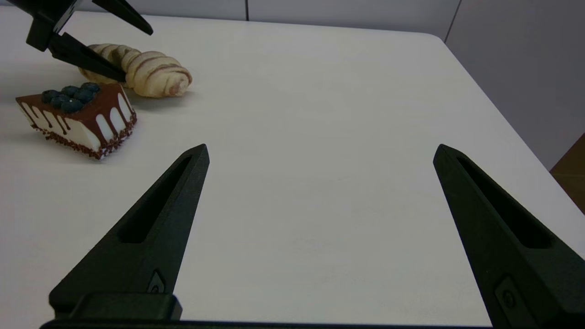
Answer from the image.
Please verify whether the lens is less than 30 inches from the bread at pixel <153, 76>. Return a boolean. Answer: true
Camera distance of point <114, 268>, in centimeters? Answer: about 7.3 centimeters
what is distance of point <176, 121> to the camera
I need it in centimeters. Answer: about 38.8 centimeters
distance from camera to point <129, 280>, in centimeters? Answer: about 7.1 centimeters
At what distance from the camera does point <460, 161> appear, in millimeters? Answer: about 115 millimeters
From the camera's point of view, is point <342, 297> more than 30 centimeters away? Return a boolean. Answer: false
